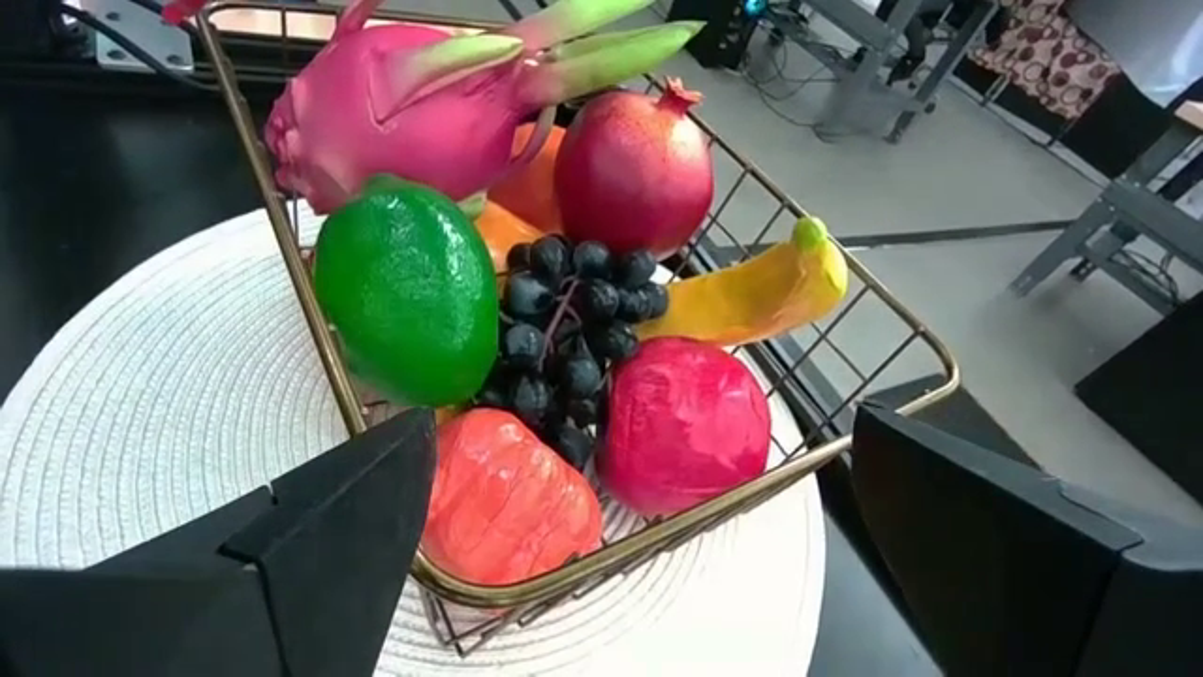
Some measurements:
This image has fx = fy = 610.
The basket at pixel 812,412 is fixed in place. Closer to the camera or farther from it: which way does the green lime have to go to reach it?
farther
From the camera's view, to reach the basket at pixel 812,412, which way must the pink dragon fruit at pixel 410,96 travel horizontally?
right
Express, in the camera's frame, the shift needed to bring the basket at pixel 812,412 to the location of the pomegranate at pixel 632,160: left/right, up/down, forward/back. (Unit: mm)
left: 111, then up: 121, then back: 93
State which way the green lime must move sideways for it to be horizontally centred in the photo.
right
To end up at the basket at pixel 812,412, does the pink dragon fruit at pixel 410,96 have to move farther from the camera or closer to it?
farther
